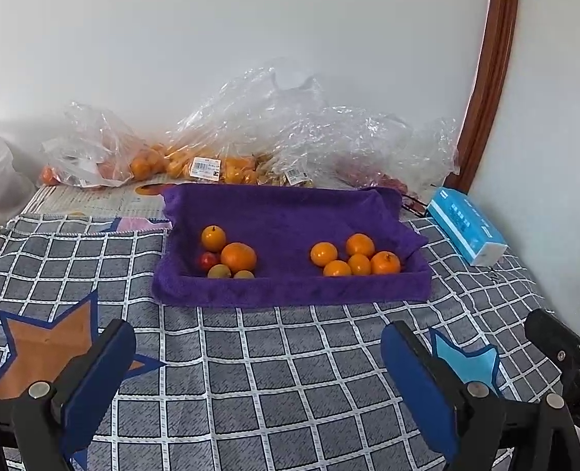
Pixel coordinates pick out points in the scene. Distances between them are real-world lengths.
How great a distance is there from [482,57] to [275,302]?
0.762 m

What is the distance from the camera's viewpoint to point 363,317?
0.358 metres

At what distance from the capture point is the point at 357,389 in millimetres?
270

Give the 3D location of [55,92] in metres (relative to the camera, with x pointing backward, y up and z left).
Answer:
(-0.451, 0.289, 0.457)

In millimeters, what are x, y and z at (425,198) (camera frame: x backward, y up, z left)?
(-648, 81, -299)

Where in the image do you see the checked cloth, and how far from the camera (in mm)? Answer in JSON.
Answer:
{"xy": [264, 392], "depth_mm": 254}

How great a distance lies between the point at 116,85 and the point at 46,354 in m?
0.493

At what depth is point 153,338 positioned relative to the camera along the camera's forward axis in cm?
27.4

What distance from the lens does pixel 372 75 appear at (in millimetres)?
591

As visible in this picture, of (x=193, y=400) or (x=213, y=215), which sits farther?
(x=213, y=215)

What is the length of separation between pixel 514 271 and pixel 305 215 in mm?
428

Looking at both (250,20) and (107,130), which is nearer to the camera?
(107,130)

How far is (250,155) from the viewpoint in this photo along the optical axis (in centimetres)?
56.4

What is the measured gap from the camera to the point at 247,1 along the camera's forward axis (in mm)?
454

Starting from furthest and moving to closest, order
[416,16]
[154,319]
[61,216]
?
[416,16] → [61,216] → [154,319]

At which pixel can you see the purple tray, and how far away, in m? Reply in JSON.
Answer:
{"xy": [290, 285], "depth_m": 0.334}

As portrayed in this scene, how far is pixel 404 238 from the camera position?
444 millimetres

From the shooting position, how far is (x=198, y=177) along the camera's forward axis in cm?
52.6

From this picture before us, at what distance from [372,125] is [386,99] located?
0.823ft
